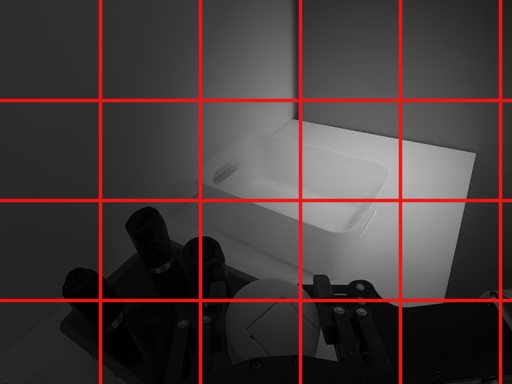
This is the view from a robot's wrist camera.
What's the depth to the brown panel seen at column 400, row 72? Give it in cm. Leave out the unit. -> 74.8
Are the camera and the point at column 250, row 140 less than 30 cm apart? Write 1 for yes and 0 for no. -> 0
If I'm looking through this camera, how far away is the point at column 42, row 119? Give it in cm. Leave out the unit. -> 39.7
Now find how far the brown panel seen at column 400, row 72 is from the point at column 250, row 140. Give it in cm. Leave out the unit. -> 40.7
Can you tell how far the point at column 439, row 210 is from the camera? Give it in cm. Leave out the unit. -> 59.8
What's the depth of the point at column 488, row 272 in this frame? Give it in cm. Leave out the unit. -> 87.9
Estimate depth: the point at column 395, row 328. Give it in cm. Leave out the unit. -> 18.9
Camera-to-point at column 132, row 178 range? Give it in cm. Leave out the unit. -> 54.0
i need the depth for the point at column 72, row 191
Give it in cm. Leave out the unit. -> 45.6
